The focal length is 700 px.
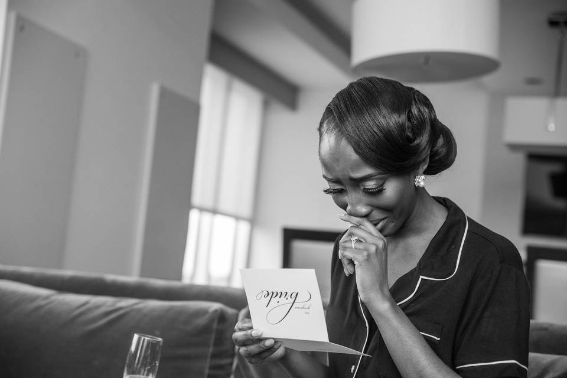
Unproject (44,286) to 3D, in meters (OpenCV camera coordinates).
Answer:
(-0.89, 0.36, 2.61)

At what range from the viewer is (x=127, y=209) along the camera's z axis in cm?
431

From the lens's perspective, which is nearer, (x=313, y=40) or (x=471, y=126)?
(x=313, y=40)

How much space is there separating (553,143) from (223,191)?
355 cm

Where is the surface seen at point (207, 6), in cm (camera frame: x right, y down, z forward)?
(-55, -131, 503)

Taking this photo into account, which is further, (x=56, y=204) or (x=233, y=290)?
(x=56, y=204)

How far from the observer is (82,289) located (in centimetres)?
257

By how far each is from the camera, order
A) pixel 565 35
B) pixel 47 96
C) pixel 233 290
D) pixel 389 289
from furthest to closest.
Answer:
1. pixel 565 35
2. pixel 47 96
3. pixel 233 290
4. pixel 389 289

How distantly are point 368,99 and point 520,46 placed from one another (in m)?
5.44

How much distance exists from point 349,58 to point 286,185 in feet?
6.06

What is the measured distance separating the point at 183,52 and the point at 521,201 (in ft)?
14.9

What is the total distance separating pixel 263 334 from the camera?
4.47 ft

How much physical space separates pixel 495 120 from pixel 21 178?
5.76 meters

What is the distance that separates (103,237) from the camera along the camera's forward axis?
13.5 ft

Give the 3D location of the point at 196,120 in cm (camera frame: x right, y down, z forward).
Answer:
(-62, -49, 495)

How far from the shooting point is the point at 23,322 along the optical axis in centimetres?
220

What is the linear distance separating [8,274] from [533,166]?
6285 mm

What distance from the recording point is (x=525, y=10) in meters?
5.52

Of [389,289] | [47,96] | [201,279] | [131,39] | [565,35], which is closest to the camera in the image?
[389,289]

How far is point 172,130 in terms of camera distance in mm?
4668

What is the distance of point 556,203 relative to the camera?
7527mm

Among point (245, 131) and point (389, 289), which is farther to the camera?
point (245, 131)

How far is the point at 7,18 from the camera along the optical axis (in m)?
3.37
